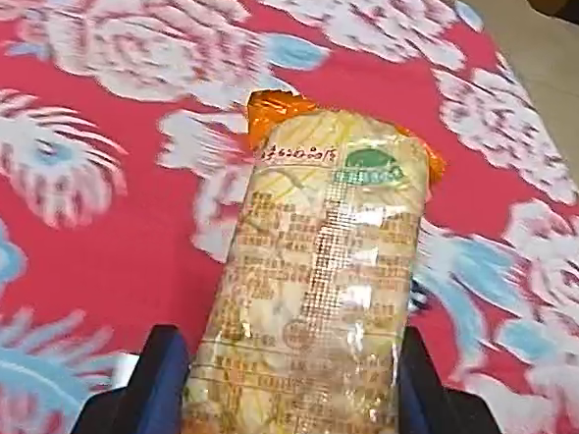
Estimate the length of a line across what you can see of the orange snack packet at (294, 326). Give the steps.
Actual size ~ 3.9 cm
Endpoints: (209, 320), (401, 335)
Size in pixels = sqrt((401 - 209)**2 + (335 - 320)**2) = 193 px
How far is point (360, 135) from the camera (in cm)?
13.9
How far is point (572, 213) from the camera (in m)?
0.336
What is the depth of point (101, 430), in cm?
8.4
